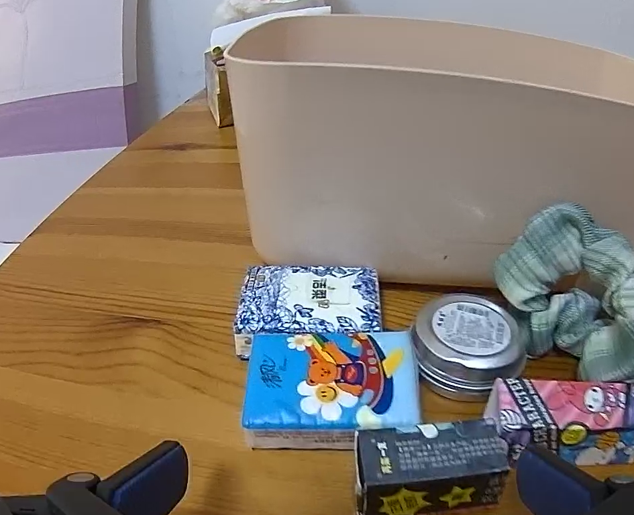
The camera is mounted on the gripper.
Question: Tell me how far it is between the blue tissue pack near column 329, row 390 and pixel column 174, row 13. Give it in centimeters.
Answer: 69.5cm

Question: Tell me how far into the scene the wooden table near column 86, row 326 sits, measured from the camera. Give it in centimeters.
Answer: 24.3cm

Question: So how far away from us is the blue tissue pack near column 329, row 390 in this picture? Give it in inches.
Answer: 7.0in

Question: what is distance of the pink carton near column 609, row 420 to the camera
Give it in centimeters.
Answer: 15.8cm

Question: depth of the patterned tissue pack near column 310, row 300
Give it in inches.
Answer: 8.6in

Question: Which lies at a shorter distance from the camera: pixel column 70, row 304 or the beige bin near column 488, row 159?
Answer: The beige bin near column 488, row 159

